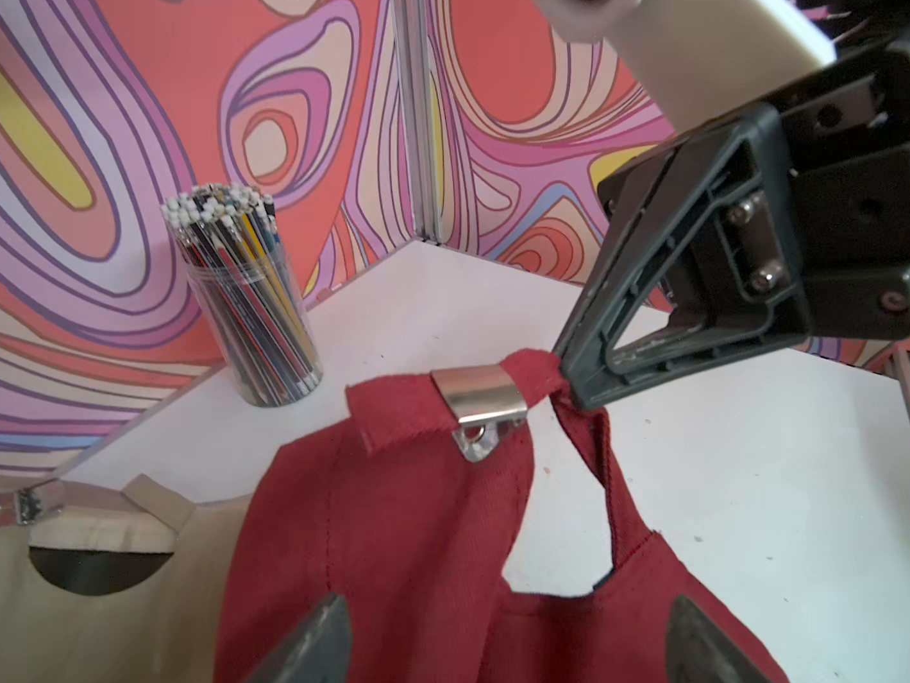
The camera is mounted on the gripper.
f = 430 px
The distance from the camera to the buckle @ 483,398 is 99 mm.
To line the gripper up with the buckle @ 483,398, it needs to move 4 mm left.
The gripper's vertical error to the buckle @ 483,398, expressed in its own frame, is 38 mm up.
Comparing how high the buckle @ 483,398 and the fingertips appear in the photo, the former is higher.
